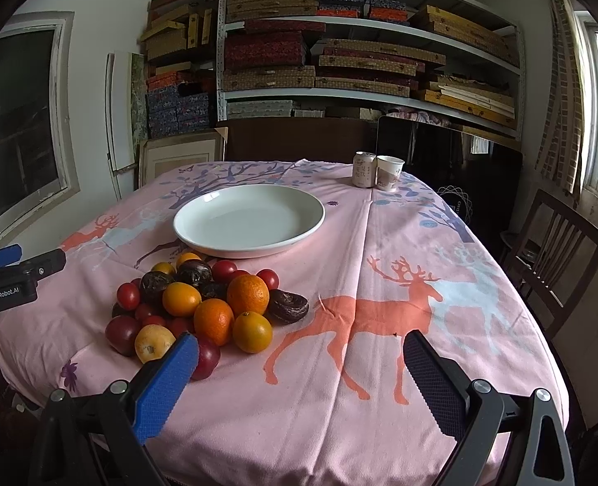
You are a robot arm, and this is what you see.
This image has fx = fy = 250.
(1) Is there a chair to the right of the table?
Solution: Yes, a wooden one.
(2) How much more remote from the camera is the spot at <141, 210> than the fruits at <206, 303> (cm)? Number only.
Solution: 28.7
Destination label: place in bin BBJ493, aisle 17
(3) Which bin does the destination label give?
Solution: BBJ493
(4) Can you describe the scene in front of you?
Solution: I see a table covered with a pink cloth printed with deer and trees, holding a pile of mixed fruit, a large pale dish, and a can beside a cup. Behind it are shelves stacked with boxes, with windows on both sides and a wooden chair on the right. Two dark gripper jaws with blue inner pads reach in from the bottom.
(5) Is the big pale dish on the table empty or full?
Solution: Empty.
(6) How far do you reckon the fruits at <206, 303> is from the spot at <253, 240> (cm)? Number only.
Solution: 18.4
